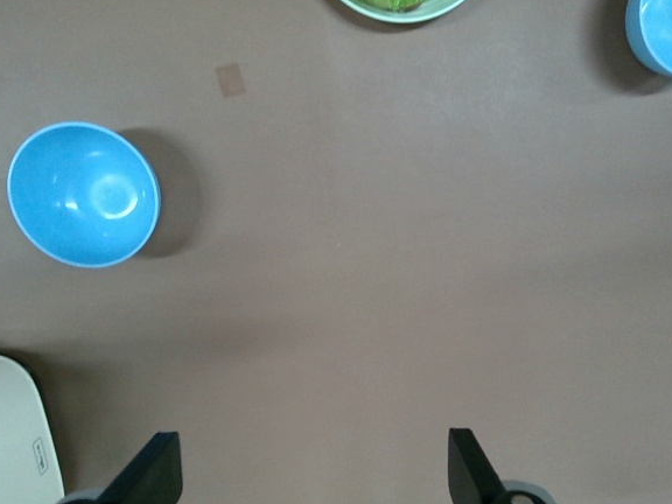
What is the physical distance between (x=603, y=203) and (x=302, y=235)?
0.341 meters

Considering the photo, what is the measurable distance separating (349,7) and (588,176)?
1.030 ft

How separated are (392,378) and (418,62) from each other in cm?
35.3

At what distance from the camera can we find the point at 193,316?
1.671ft

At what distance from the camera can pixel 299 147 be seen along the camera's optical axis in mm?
478

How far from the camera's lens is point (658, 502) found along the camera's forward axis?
59.2 cm

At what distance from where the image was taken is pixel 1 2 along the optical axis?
440 millimetres

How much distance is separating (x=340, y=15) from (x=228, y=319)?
1.115 ft

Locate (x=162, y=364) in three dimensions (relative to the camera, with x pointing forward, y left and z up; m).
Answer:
(0.519, 0.200, -0.130)

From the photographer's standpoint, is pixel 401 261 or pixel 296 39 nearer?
pixel 296 39

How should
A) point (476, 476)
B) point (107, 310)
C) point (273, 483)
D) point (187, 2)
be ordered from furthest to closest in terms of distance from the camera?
point (273, 483), point (107, 310), point (187, 2), point (476, 476)

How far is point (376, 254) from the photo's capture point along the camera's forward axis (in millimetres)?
504

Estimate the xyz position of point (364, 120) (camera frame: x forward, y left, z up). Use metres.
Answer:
(0.475, -0.030, 0.136)

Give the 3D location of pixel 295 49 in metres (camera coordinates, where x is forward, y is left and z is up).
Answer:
(0.459, 0.040, 0.202)

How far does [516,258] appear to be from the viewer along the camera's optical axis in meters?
0.513

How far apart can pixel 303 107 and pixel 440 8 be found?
16.2 centimetres

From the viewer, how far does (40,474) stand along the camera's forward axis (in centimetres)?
48.4

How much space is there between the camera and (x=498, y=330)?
1.737 ft

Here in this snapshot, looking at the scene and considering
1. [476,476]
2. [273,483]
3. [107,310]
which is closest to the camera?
[476,476]

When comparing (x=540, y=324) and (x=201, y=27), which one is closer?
(x=201, y=27)

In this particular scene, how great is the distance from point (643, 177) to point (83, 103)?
60.4 cm

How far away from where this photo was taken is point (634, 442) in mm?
570

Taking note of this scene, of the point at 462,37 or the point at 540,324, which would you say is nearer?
the point at 462,37
